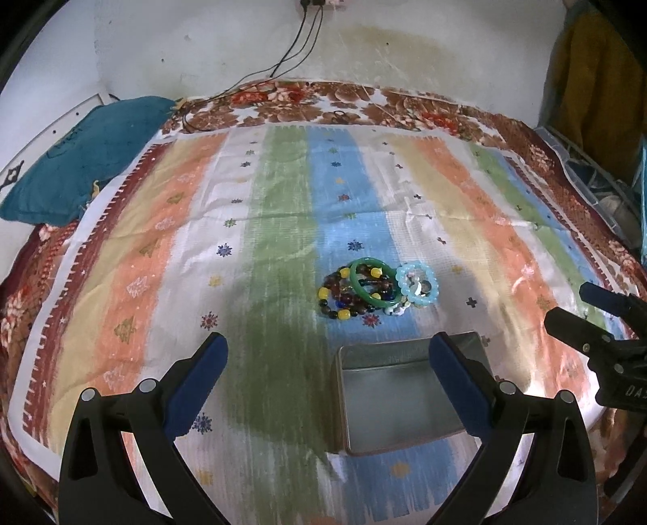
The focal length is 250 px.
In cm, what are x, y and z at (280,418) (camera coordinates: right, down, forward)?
(-4.5, 14.4, 20.0)

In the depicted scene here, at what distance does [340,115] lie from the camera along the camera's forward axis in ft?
2.230

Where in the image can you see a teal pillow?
[85, 158]

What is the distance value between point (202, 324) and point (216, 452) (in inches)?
5.69

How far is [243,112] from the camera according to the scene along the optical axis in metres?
0.660

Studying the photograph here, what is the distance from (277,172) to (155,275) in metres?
0.298

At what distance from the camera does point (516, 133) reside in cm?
74.3

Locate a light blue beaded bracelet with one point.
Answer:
(417, 285)

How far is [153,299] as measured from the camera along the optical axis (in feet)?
0.876

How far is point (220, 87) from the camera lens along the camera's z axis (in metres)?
0.702

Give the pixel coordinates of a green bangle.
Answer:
(369, 283)

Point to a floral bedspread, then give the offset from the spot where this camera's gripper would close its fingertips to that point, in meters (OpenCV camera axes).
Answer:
(324, 105), offset (-0.012, -0.577, 0.579)

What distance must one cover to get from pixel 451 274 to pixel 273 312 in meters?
0.249

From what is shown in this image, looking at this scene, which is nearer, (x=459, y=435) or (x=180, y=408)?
(x=180, y=408)

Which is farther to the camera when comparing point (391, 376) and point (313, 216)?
point (313, 216)

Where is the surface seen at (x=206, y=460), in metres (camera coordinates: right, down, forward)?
(-0.115, 0.183, 0.159)

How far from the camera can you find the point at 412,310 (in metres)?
0.294

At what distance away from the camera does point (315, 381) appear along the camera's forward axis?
0.230 m

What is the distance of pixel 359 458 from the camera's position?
18.0 centimetres

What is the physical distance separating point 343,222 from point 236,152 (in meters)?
0.328

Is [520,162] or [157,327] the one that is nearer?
[157,327]
